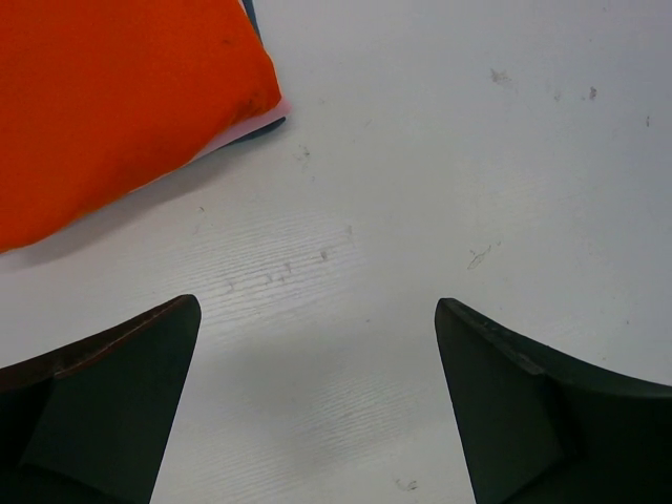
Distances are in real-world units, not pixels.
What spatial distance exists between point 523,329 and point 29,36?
41.2 centimetres

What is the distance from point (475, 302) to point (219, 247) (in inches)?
8.34

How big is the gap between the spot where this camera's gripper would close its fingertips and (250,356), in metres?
0.181

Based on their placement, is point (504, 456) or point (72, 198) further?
point (72, 198)

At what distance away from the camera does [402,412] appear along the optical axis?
0.321 m

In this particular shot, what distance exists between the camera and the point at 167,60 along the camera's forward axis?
0.840ft

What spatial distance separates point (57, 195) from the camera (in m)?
0.254

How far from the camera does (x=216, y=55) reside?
0.260 m

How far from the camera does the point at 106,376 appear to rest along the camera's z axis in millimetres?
91

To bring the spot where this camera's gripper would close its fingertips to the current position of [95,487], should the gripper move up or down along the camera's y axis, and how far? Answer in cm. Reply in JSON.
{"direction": "down", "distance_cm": 3.2}

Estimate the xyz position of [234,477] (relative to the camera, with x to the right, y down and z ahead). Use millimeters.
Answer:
(-71, 161, 299)

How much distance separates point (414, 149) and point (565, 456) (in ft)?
1.023

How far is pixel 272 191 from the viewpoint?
0.331 metres

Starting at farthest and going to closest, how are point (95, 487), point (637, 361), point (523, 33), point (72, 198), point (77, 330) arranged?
point (523, 33) > point (637, 361) > point (77, 330) > point (72, 198) > point (95, 487)

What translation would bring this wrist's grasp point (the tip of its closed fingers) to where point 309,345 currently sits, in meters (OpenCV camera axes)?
(-0.012, 0.051, 0.169)

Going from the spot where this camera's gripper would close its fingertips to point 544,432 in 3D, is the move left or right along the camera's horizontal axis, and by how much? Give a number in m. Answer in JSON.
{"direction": "right", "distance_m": 0.045}

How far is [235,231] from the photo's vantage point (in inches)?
12.74

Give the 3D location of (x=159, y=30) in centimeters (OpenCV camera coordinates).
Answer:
(-10.9, -14.4, 25.7)

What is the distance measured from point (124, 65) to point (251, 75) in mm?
79

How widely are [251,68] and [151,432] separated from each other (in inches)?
9.03

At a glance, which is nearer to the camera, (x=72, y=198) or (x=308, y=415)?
(x=72, y=198)

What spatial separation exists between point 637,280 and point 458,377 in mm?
333

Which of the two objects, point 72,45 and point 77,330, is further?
point 77,330

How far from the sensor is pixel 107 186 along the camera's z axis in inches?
10.24

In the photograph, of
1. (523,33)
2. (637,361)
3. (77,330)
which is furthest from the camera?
(523,33)

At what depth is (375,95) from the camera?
0.353 meters

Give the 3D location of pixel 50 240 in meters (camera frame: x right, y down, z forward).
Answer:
(-0.211, -0.013, 0.305)
